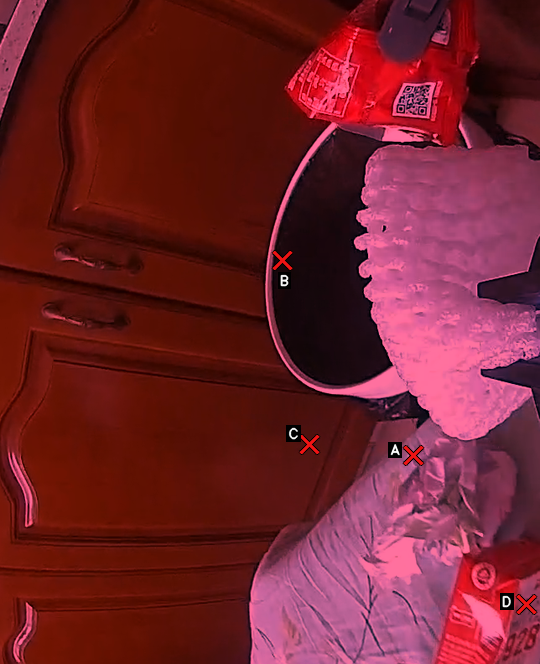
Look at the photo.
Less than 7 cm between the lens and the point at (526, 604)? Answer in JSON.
{"result": false}
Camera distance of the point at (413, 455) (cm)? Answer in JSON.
{"result_cm": 27.1}
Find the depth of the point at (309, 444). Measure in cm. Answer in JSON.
{"result_cm": 84.5}
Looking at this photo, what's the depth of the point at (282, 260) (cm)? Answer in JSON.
{"result_cm": 39.5}
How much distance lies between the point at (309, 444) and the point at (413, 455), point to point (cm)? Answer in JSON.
{"result_cm": 58.6}
